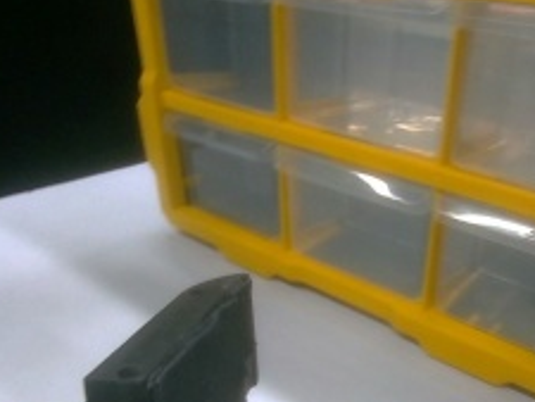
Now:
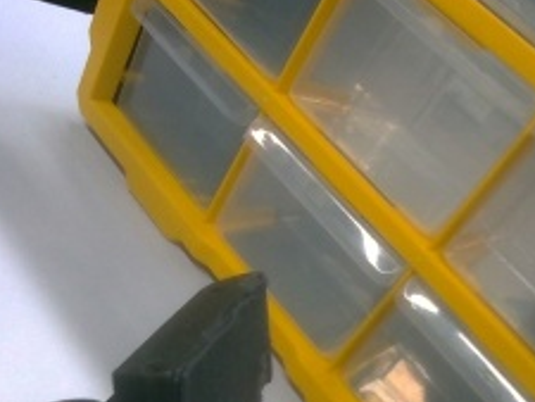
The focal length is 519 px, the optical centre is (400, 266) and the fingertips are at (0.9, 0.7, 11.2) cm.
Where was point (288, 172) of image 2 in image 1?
[315, 171]
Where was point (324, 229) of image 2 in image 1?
[361, 199]
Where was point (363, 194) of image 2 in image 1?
[368, 153]
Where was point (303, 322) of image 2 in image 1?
[393, 285]
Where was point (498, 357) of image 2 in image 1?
out of view
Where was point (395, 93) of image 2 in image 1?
[382, 75]
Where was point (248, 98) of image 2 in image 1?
[264, 139]
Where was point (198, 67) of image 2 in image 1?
[223, 139]
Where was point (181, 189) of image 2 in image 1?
[260, 237]
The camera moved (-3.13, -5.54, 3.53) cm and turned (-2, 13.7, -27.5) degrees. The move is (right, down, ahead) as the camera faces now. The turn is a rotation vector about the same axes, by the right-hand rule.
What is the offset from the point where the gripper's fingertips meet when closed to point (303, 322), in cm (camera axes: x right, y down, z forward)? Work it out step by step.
Match in image 1: (393, 285)
Lens distortion: small
Corrected for the turn = (393, 285) rotated by (2, -13.7, 27.5) degrees = (267, 232)
Parallax in y = 232 - 322 = -90 px
Pixels from centre = 232 - 266 = -34 px
Depth = (focal length * move down - pixels from centre * move ahead) / parallax = (519 * (-5.54) - (-34) * 3.53) / (-90) = (-2875.26 - (-120.02)) / (-90) = -2755.24 / (-90) = 30.6 cm
Right of the camera = (x - centre x) * depth / focal length = (303 - 400) * 30.6 / 519 = -5.7 cm
Down from the camera = (y - centre y) * depth / focal length = (322 - 266) * 30.6 / 519 = 3.3 cm
From the fingertips = (right, down, depth) - fingertips = (-5.7, 3.3, 30.6) - (0.9, 0.7, 11.2) = (-6.6, 2.6, 19.4) cm
Between the fingers? no
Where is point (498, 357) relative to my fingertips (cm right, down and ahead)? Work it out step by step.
Match in image 1: out of view, so can't triangulate
Estimated depth: about 23.4 cm
Right of the camera = (x - centre x) * depth / focal length = (498 - 400) * 23.4 / 519 = 4.4 cm
Down from the camera = (y - centre y) * depth / focal length = (357 - 266) * 23.4 / 519 = 4.1 cm
From the fingertips = (right, down, depth) - fingertips = (4.4, 4.1, 23.4) - (0.9, 0.7, 11.2) = (3.5, 3.4, 12.2) cm
Between the fingers? no
